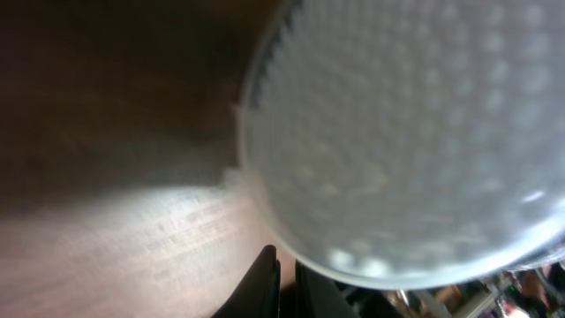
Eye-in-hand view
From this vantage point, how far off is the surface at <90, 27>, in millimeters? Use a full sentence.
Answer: Along the camera's viewing axis, the surface at <90, 27> is 59 millimeters out.
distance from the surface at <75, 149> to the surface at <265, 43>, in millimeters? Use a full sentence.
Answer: The distance from the surface at <75, 149> to the surface at <265, 43> is 58 millimeters.
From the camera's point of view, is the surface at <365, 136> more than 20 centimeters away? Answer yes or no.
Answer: No.
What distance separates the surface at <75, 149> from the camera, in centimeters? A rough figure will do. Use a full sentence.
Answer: From the viewpoint of this photo, the surface at <75, 149> is 7 centimeters away.
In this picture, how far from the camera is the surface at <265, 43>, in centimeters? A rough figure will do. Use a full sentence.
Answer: From the lens, the surface at <265, 43> is about 9 centimeters away.
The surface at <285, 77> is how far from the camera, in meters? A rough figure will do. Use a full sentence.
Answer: In this image, the depth of the surface at <285, 77> is roughly 0.09 meters.
